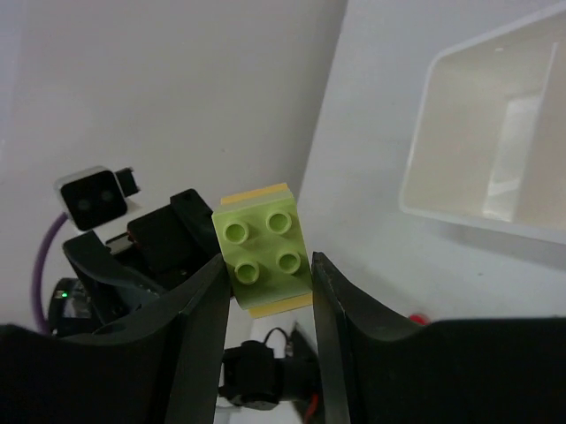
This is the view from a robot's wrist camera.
Tell me whether pixel (325, 382) is closer to the camera than the stacked lego at (263, 252). Yes or no?
Answer: yes
At what distance from the camera does pixel (188, 106) appear?
Answer: 70.5 cm
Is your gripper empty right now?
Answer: No, it's holding something.
Compute the norm of the vector from pixel (523, 399) to pixel (325, 382).
Answer: 7.7 cm
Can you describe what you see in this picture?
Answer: My black gripper fingers are holding a green and yellow studded block above a pale surface, with a white open container on the right and dark robotic equipment on the left.
Please give distance of pixel (308, 288) from the stacked lego at (263, 252).
Answer: 2.3 cm
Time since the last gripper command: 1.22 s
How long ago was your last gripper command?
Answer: 1.22 s
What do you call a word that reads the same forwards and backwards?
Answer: It is called a palindrome.
